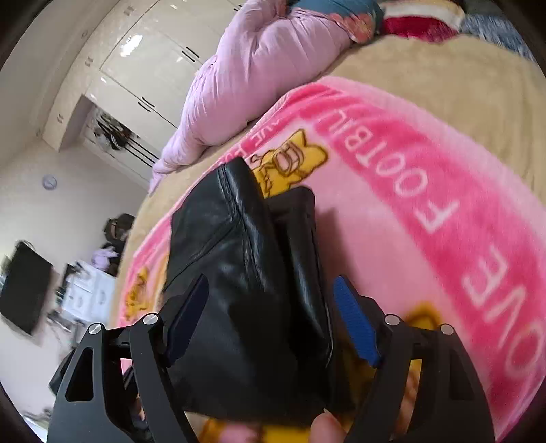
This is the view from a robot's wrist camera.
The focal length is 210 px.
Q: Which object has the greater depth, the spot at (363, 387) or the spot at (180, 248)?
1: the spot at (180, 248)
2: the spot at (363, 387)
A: 1
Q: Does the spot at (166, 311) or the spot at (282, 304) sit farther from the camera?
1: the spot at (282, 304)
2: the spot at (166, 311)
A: 1
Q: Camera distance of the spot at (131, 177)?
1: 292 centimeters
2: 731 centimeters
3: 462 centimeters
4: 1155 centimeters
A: 1
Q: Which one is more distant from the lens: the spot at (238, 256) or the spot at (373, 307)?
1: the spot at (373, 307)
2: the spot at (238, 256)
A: 2
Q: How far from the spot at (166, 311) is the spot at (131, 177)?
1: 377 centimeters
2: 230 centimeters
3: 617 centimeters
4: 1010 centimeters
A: 1
